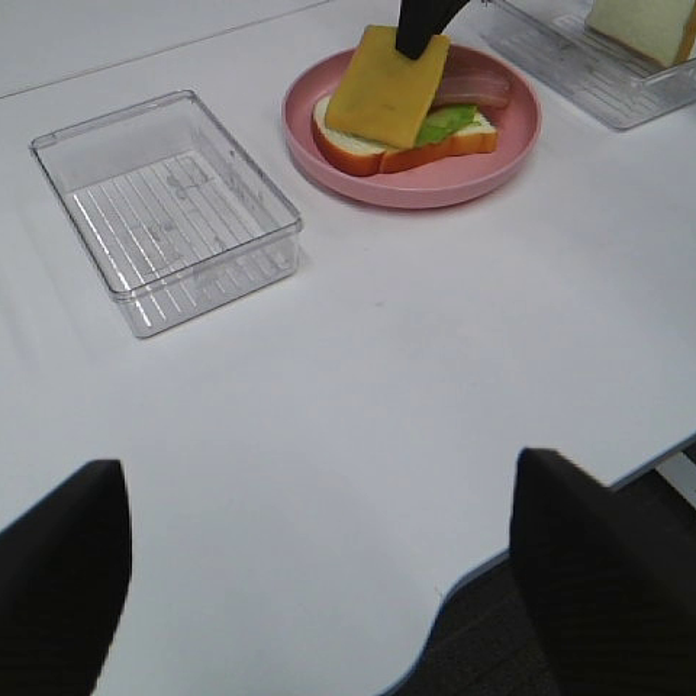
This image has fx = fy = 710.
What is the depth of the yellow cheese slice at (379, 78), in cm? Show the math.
Actual size ≈ 7.3 cm
Endpoints: (348, 66), (431, 98)
Size in pixels = sqrt((431 - 348)^2 + (98 - 66)^2) = 89 px
Depth = focal length * actual size / size in pixels = 710 * 7.3 / 89 = 58.2 cm
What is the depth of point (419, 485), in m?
0.395
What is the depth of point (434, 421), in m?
0.422
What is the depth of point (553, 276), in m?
0.498
